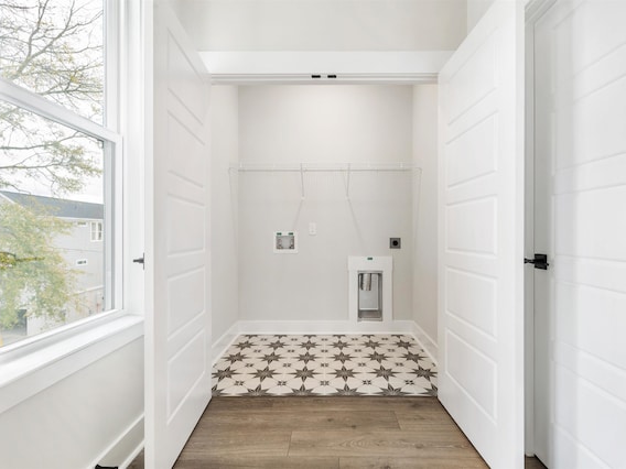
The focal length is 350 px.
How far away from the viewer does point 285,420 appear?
2.04 meters

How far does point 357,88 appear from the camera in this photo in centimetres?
377

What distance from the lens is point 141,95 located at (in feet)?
6.16

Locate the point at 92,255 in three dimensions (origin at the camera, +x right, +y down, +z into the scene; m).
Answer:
(-1.04, 0.10, 1.67)

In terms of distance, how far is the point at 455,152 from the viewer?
197 cm

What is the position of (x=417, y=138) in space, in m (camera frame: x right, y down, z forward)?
(1.07, -0.99, 3.58)

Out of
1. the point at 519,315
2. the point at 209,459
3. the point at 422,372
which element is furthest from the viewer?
the point at 422,372

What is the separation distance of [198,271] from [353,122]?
8.29 feet

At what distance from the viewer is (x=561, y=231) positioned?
1.48 m

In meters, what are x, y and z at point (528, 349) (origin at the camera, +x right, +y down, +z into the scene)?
(1.04, 0.56, 1.68)

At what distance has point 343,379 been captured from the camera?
2572 millimetres

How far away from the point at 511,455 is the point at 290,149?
3.17 metres

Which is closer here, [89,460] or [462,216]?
[89,460]

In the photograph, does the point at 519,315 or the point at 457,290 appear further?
the point at 457,290

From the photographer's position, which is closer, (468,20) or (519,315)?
(519,315)

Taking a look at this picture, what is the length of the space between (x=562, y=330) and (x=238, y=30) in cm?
242

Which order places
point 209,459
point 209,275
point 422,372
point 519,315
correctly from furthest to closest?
point 422,372 > point 209,275 > point 209,459 > point 519,315

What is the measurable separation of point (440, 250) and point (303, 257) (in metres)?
1.84

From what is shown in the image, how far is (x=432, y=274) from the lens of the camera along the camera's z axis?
309cm

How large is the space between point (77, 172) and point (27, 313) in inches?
24.5

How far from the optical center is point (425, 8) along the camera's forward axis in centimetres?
223

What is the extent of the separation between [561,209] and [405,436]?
4.49 ft

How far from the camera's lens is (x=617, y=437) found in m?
1.19
